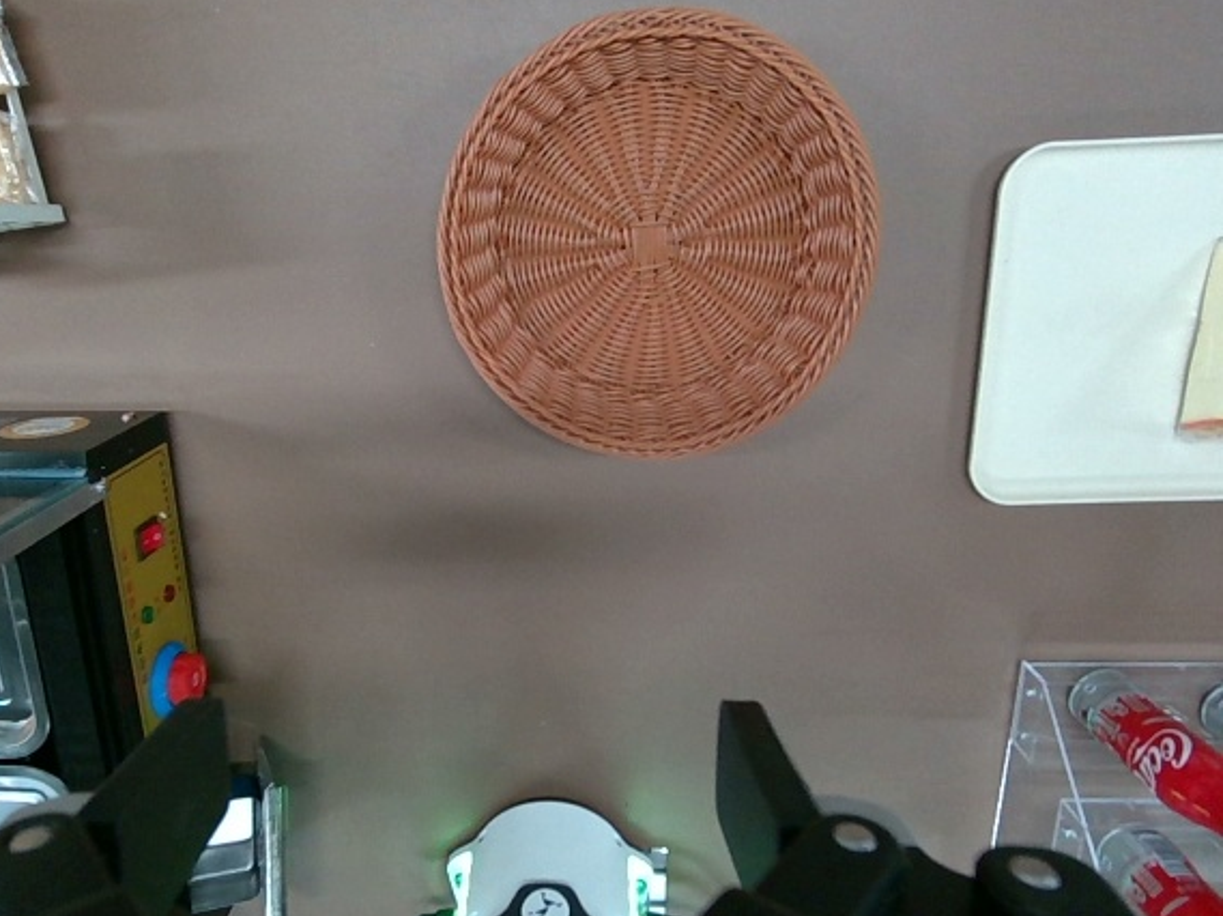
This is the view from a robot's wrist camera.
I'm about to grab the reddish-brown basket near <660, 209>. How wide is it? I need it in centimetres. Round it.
Best guess: 29 cm.
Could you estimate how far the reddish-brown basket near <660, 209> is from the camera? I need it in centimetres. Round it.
Somewhere near 59 cm.
